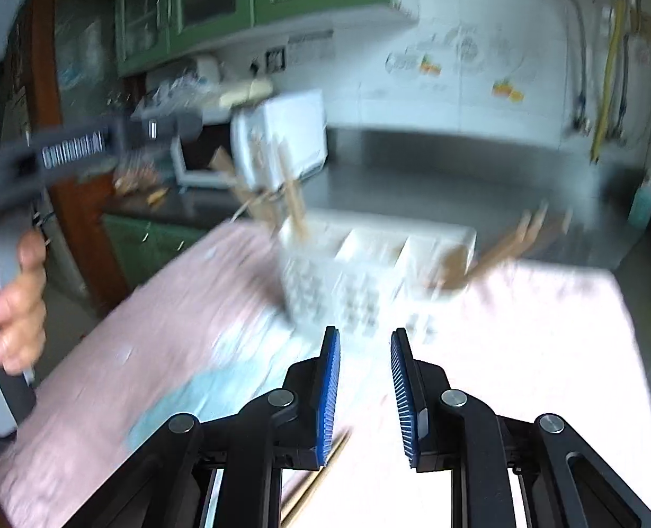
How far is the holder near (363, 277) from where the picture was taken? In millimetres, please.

~300 mm

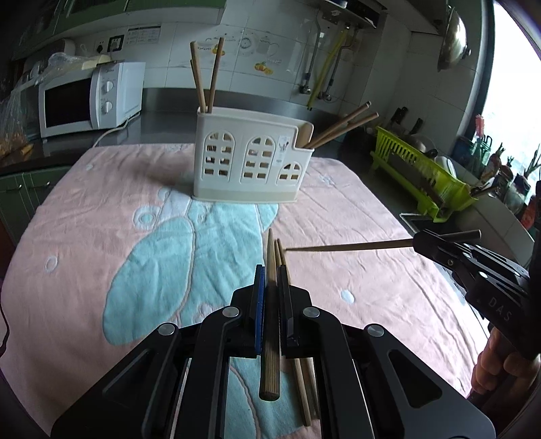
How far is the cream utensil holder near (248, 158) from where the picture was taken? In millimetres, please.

~307 mm

